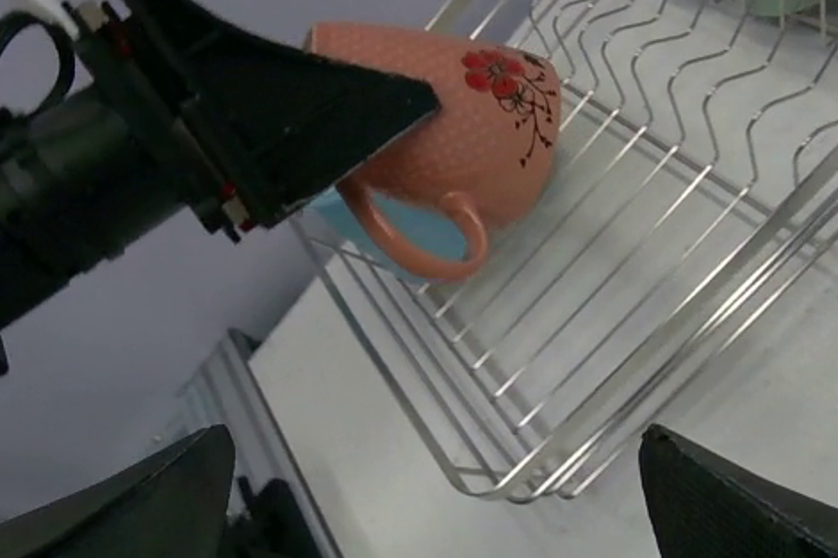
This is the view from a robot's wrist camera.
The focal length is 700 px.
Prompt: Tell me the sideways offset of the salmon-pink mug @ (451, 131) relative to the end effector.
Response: 7 millimeters to the right

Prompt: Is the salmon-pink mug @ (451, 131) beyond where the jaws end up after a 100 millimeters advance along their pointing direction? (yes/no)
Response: Yes

